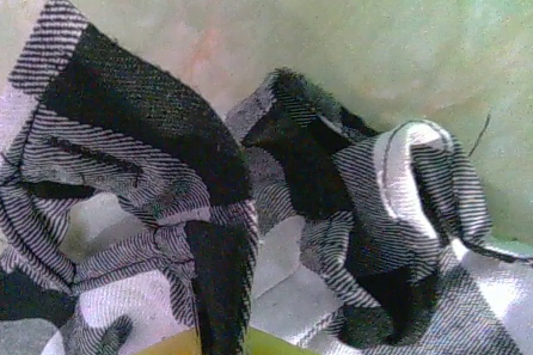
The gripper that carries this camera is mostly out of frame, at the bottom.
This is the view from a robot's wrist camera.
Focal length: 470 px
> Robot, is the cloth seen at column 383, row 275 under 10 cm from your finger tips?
Yes
